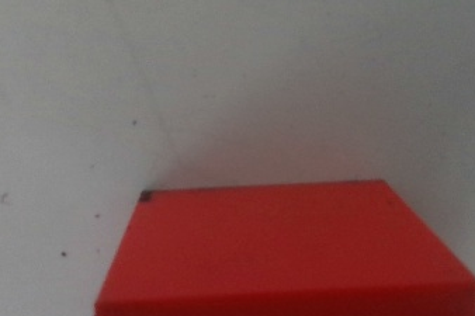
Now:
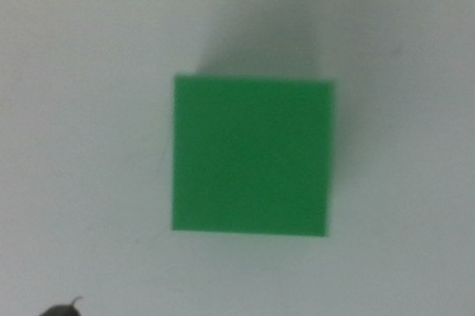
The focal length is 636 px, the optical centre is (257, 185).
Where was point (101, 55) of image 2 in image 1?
out of view
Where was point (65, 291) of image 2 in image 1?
out of view
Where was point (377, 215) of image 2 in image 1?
out of view
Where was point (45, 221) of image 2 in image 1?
out of view
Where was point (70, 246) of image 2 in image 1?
out of view
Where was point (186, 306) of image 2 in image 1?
out of view
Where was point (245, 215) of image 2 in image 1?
out of view
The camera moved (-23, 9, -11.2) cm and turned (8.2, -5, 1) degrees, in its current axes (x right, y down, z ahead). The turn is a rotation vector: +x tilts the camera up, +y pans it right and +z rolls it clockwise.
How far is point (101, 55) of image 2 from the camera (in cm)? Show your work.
Same point in image 1: out of view, so can't triangulate
Estimated depth ≈ 24.1 cm
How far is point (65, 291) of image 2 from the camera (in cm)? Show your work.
Same point in image 1: out of view, so can't triangulate
Estimated depth ≈ 25.5 cm
